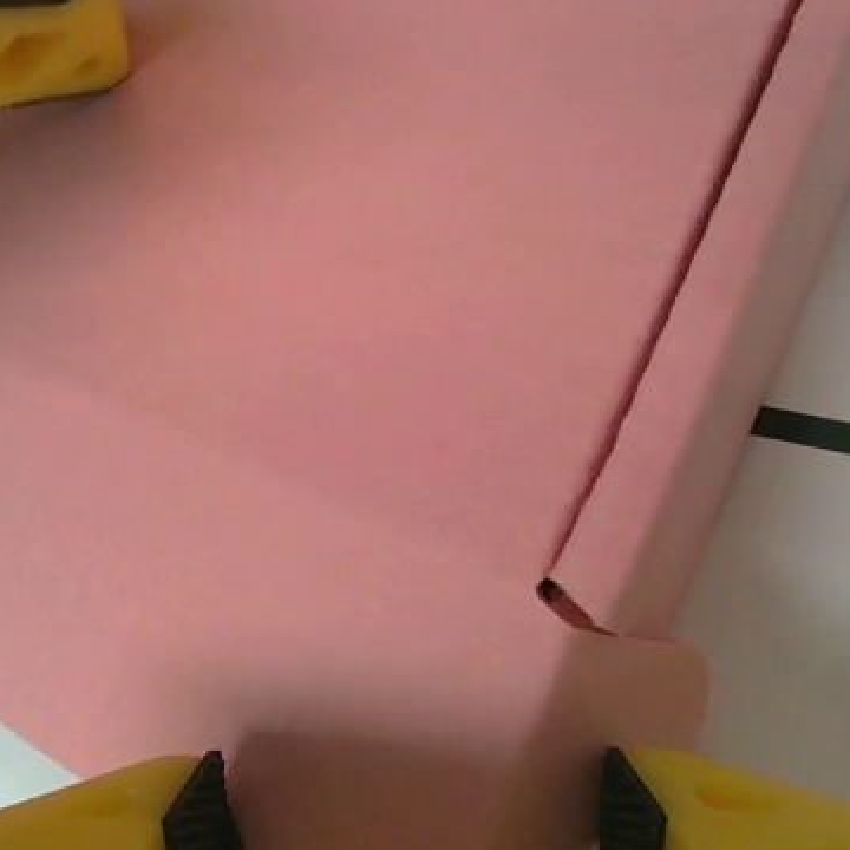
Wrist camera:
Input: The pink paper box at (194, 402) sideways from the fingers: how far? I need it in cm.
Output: Left: 2.4 centimeters.
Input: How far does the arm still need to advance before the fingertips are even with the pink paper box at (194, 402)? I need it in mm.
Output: 28 millimeters.
